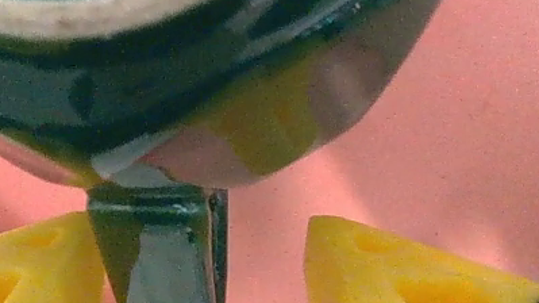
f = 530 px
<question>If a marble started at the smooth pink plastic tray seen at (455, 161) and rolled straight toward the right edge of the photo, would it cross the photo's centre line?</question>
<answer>No.</answer>
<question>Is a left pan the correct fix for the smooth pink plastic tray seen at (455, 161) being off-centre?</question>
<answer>No.</answer>
